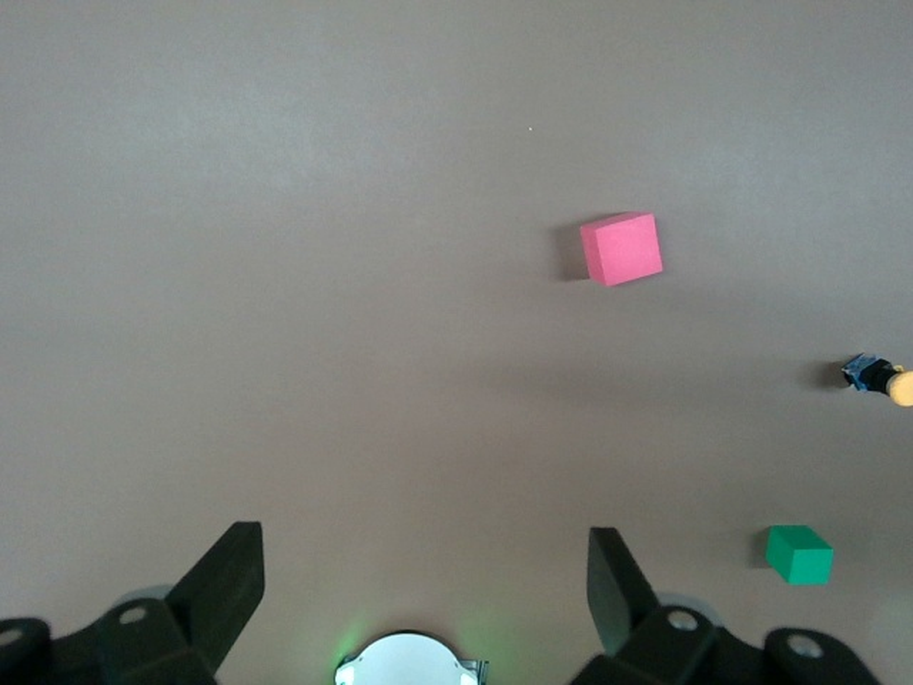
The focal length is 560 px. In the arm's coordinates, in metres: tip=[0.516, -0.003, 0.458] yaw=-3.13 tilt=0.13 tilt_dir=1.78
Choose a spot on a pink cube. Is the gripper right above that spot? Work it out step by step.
Pink cube: at (619, 243)
Spot straight below the gripper: (440, 314)
Gap right in the picture ≈ 0.179 m
Gap up in the picture ≈ 0.076 m
Picture right, in the arm's axes = (cos(yaw), sin(yaw)) = (cos(-3.13), sin(-3.13)) = (-1.000, -0.012)
Picture up, in the arm's axes = (-sin(yaw), cos(yaw)) = (0.012, -1.000)
Move = gap right × picture right + gap up × picture up = 0.179 × (-1.000, -0.012) + 0.076 × (0.012, -1.000) = (-0.178, -0.078) m
Goal = tip + move = (0.516, -0.003) + (-0.178, -0.078) = (0.338, -0.081) m
Length of the move = √((-0.178)² + (-0.078)²) = 0.194 m
Lined up (within 0.02 m)? 0.194 ≥ 0.02, so no
